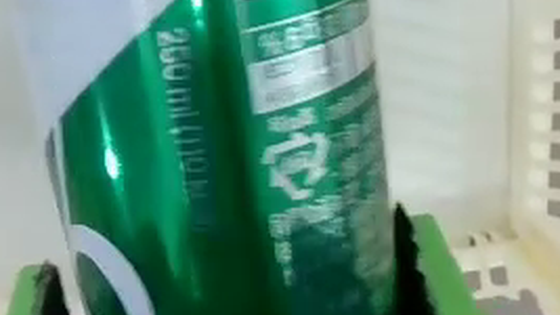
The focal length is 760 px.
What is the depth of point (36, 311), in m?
0.129
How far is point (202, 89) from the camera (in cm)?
10.2
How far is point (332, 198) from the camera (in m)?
0.109
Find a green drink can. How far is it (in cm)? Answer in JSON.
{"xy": [198, 34], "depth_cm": 10.1}
